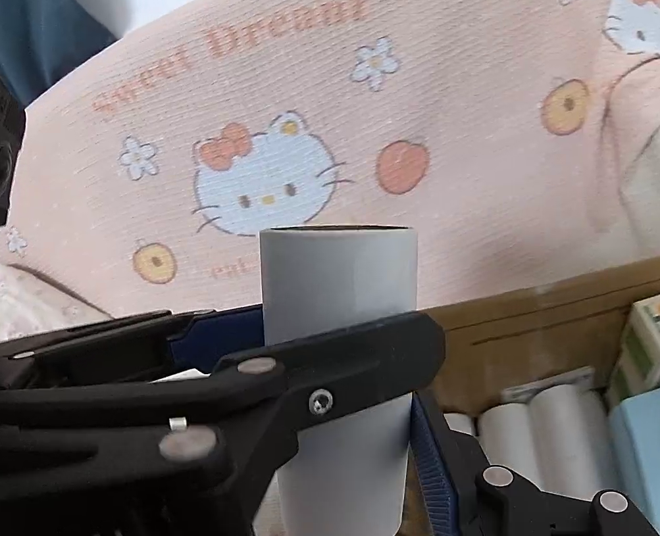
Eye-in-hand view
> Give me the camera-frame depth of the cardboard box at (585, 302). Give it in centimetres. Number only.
22.8
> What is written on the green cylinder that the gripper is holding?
The cylinder held by the gripper is white rather than green, and no writing is visible on it.
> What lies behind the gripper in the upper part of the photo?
Pink fabric with a cartoon print
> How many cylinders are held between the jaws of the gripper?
Only one
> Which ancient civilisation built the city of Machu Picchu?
Machu Picchu was built by the Inca civilisation.
